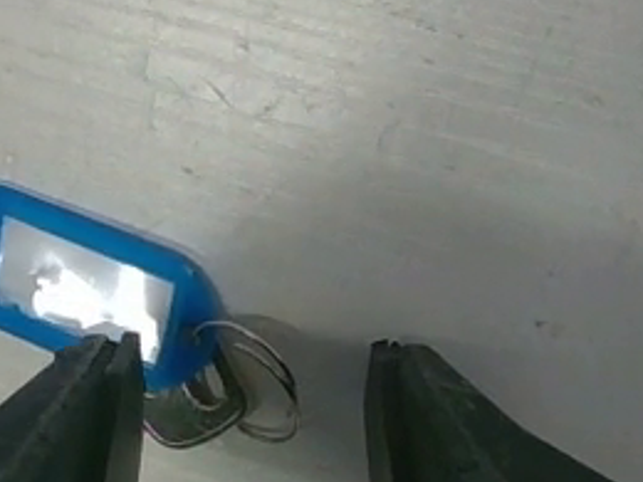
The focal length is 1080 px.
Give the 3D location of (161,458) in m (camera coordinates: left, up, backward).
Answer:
(0.025, -0.035, -0.171)

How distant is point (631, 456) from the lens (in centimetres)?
14.6

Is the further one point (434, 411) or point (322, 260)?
point (322, 260)

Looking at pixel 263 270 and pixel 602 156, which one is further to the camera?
pixel 263 270

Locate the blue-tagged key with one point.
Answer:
(70, 285)

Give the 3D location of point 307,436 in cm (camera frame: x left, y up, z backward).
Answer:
(0.2, -2.9, -16.1)

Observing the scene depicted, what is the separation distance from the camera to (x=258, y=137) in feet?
0.481

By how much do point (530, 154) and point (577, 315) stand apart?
0.88 inches

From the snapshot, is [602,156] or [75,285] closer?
[602,156]

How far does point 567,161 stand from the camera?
0.443 feet

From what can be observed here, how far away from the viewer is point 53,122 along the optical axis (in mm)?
156

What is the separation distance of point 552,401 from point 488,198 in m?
0.030

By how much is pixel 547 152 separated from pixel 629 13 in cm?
1.9

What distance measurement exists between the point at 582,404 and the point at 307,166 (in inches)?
1.91

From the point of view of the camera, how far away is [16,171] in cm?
16.1

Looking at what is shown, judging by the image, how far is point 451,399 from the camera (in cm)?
11.5

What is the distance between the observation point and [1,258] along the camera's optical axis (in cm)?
16.5

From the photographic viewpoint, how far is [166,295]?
15.6cm
